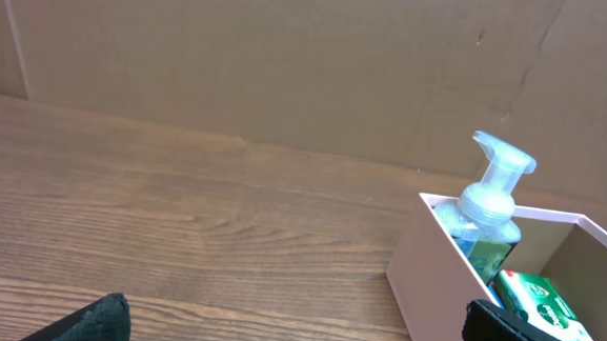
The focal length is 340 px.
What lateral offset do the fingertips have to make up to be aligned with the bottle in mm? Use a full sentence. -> The lateral move that lines the hand up with the bottle is 147 mm to the right.
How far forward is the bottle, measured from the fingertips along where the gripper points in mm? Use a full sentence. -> The along-axis distance from the fingertips to the bottle works out to 176 mm.
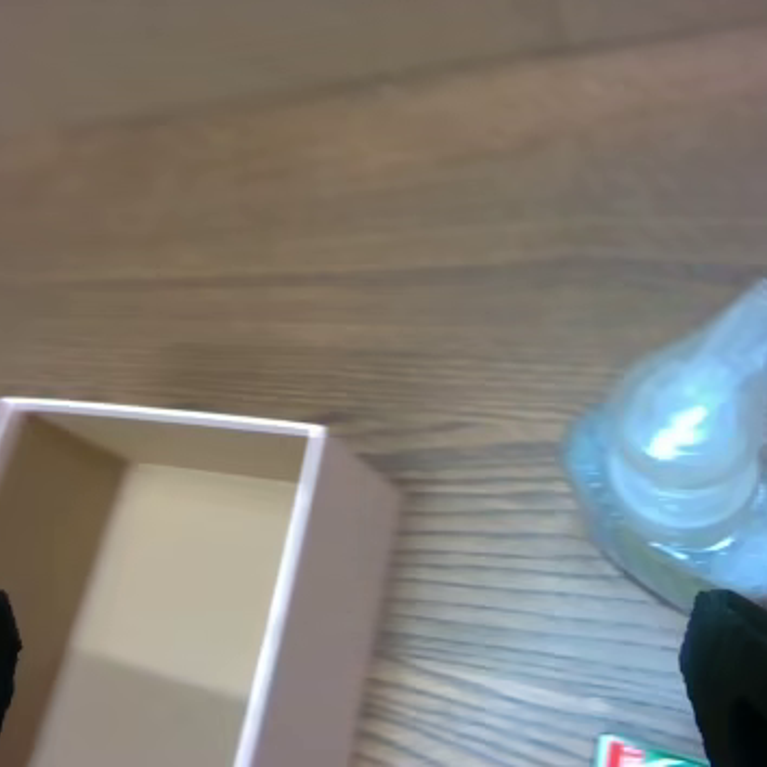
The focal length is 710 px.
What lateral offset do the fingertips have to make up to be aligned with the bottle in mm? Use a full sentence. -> The lateral move that lines the hand up with the bottle is 101 mm to the right.
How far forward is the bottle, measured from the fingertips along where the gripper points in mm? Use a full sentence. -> The along-axis distance from the fingertips to the bottle works out to 92 mm.
